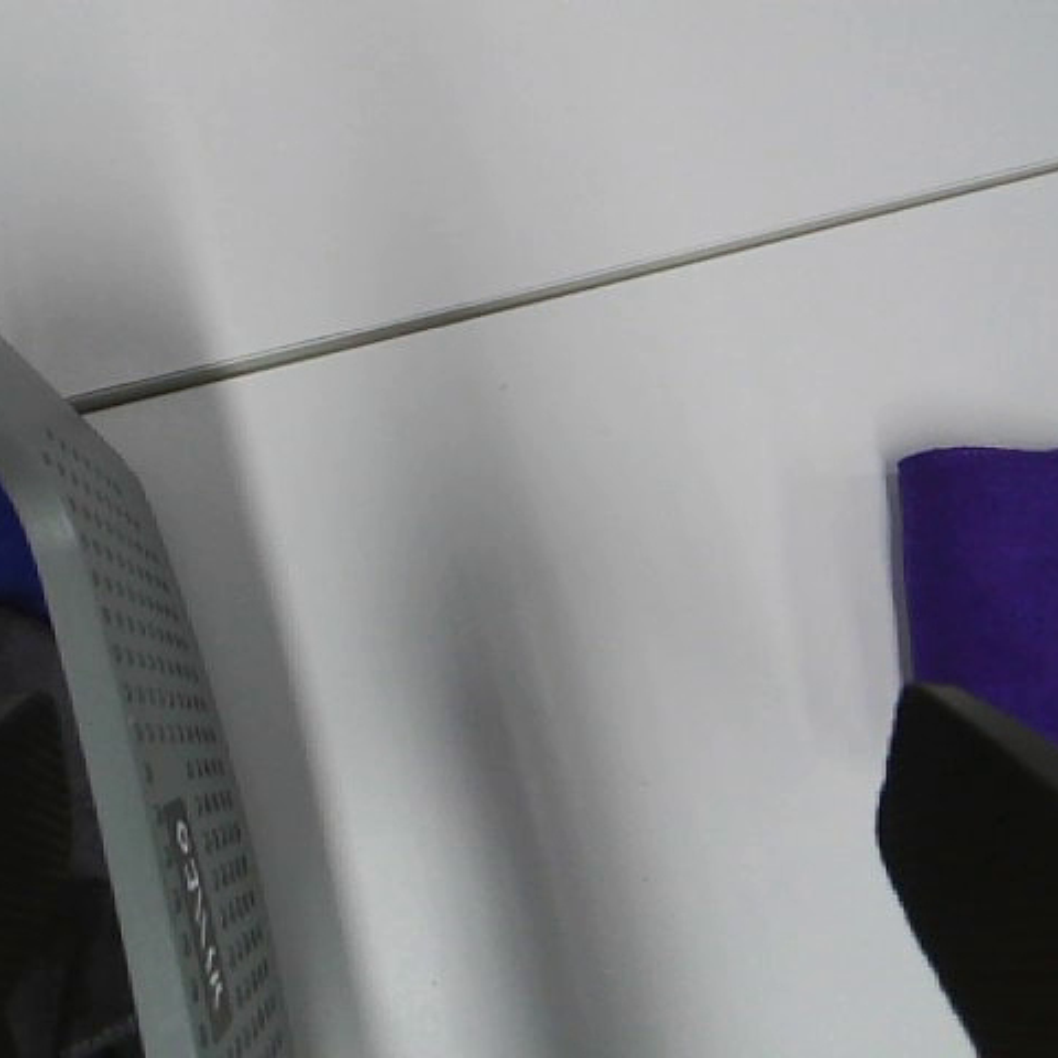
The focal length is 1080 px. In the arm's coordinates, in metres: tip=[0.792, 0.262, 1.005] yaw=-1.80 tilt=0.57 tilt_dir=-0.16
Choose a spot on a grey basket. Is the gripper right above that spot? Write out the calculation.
Grey basket: pixel (106, 662)
Spot straight below the gripper: (490, 727)
Error right in the picture ≈ -0.068 m
Error up in the picture ≈ 0.013 m
Picture right, in the arm's axes = (cos(yaw), sin(yaw)) = (cos(-1.80), sin(-1.80)) = (-0.227, -0.974)
Picture up, in the arm's axes = (-sin(yaw), cos(yaw)) = (0.974, -0.227)
Move = error right * picture right + error up * picture up = -0.068 * (-0.227, -0.974) + 0.013 * (0.974, -0.227) = (0.028, 0.063) m
Target = tip + move = (0.792, 0.262) + (0.028, 0.063) = (0.820, 0.325) m
Distance to move = sqrt(0.028^2 + 0.063^2) = 0.069 m
Lined up (within 0.02 m)? 0.069 >= 0.02, so no
